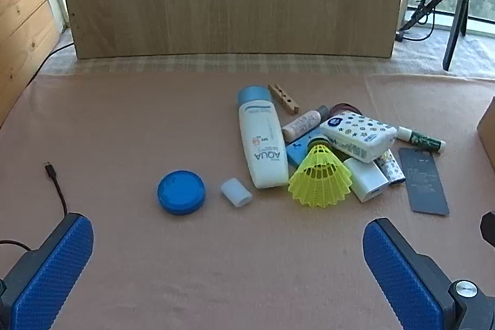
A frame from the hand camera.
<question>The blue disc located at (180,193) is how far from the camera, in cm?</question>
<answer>32.8</answer>
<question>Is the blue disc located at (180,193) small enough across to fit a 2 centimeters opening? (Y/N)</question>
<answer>N</answer>
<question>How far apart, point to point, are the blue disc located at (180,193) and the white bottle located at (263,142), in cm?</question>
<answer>10.5</answer>
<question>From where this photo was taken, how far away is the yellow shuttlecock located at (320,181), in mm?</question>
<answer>312</answer>
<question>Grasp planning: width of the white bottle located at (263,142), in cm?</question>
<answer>4.6</answer>
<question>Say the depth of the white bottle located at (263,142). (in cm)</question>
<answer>35.7</answer>
